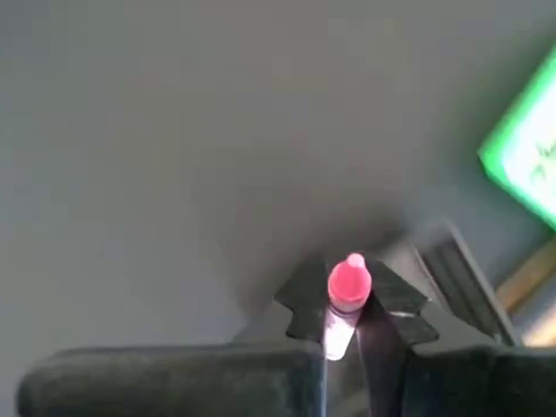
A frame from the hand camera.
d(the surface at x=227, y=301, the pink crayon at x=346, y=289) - 193mm.
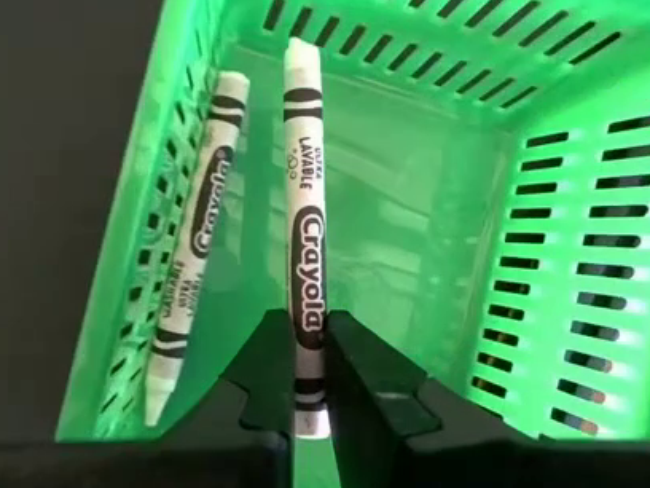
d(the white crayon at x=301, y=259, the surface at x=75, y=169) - 67mm.
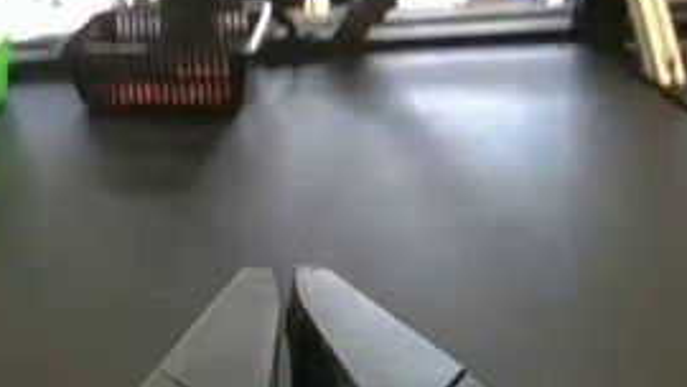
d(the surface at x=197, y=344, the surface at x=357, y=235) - 387mm.
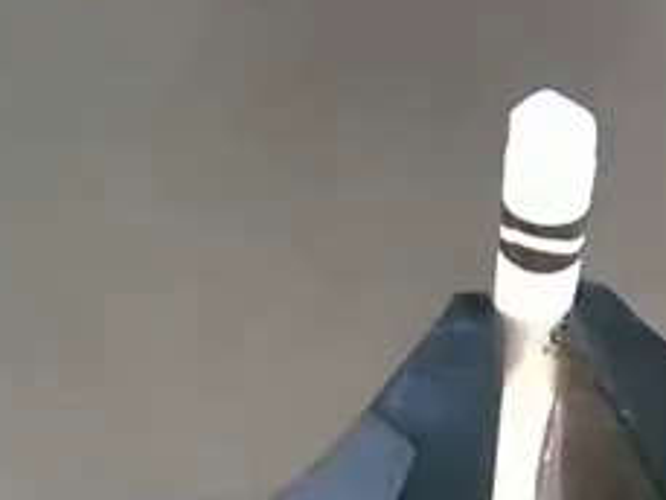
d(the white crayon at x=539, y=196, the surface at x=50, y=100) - 71mm.
